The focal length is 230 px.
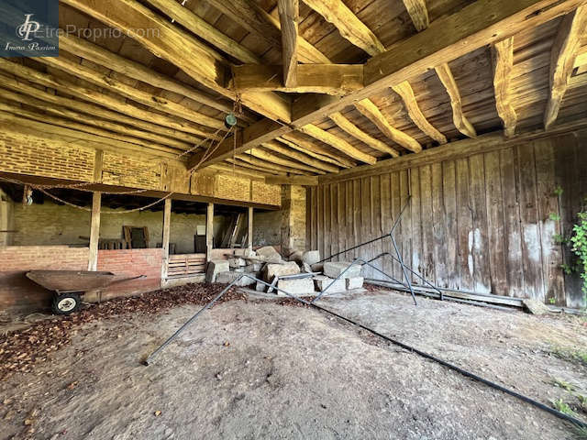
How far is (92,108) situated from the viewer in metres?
2.95

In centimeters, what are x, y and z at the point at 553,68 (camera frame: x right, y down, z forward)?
(253, -148, 222)

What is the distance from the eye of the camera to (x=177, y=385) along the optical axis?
183cm

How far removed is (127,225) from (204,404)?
26.4 ft

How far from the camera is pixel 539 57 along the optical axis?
2.26 m

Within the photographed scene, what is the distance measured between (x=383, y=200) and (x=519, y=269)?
255 cm

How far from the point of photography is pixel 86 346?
2.50 metres

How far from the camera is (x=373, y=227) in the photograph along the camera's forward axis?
5.39m

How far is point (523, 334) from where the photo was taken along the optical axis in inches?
106

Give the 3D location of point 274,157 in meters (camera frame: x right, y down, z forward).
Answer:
(-0.41, -1.36, 4.94)

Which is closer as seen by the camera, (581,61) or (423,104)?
(581,61)

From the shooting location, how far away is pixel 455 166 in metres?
4.33

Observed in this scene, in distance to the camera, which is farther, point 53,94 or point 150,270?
point 150,270

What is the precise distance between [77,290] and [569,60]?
6.59 metres

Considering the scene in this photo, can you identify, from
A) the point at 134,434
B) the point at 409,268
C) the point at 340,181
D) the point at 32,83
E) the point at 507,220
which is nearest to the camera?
the point at 134,434

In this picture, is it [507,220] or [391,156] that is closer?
[507,220]

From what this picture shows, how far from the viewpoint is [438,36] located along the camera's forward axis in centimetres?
179

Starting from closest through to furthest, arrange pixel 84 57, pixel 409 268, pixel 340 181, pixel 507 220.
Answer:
1. pixel 84 57
2. pixel 507 220
3. pixel 409 268
4. pixel 340 181

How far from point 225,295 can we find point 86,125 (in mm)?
3537

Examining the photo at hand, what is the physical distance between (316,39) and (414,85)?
55.4 inches

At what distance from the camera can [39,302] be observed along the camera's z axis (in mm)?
3652

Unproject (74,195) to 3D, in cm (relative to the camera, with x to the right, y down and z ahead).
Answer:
(-568, -63, 592)

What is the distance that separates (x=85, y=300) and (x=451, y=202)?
6.95 meters
